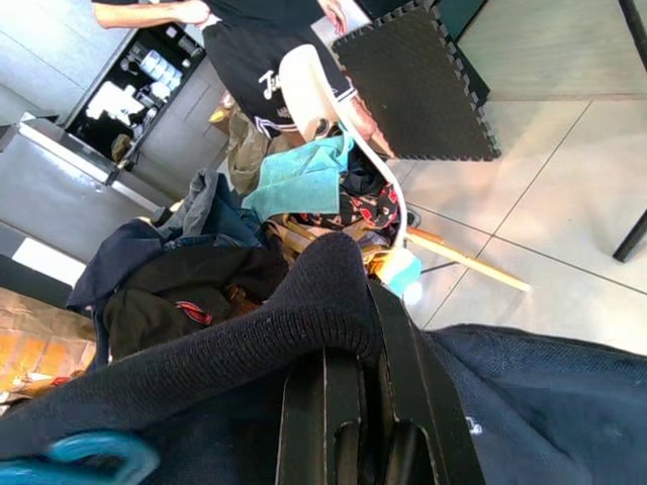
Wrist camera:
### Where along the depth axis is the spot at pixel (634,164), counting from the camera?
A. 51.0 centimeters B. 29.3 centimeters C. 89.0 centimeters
C

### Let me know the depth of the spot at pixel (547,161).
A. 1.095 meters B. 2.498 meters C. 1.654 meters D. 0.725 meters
A

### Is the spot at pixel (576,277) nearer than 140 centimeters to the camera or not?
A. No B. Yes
B

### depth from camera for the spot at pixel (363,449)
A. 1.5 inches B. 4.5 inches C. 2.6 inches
C

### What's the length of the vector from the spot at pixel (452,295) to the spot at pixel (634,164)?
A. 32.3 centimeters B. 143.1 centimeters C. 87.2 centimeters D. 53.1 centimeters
D

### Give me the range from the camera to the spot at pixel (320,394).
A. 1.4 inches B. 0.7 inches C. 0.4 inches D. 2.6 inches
D

